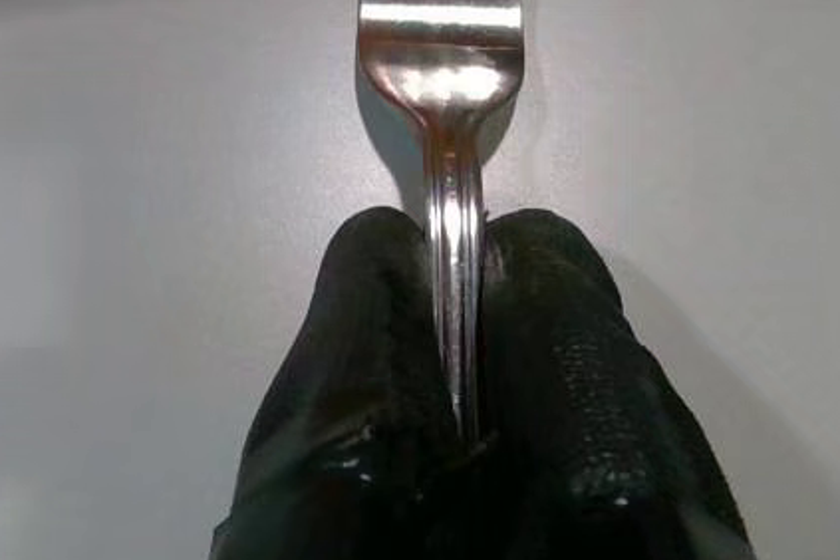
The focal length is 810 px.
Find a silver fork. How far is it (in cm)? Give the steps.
Pixel: (441, 12)
Edges: (378, 90), (517, 90)
Size in pixels = 517 - 378 = 139 px
Real size ≈ 1.9 cm
Depth = focal length * real size / size in pixels = 810 * 1.9 / 139 = 11.1 cm
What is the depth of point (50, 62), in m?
0.120
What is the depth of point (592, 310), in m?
0.073
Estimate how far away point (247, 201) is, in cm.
11.3
